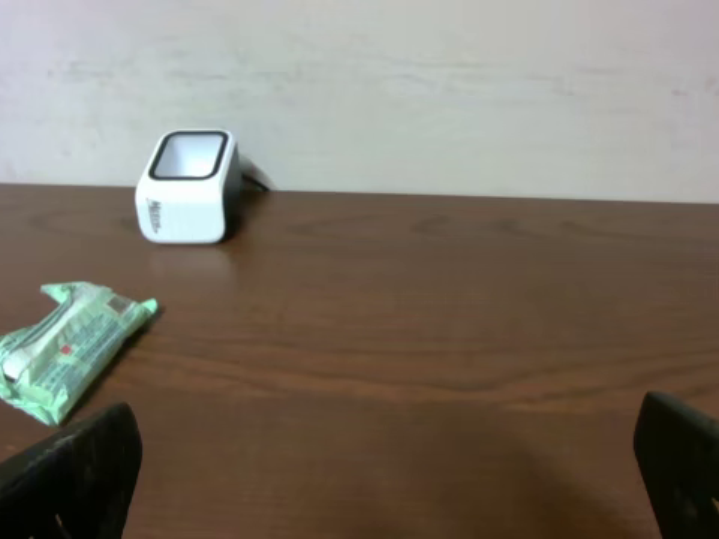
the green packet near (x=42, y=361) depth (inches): 11.7
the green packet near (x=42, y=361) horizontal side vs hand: left
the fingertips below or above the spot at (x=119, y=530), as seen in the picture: above
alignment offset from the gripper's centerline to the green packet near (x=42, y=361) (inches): left 8.2, down 4.1
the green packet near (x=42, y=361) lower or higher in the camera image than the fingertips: higher
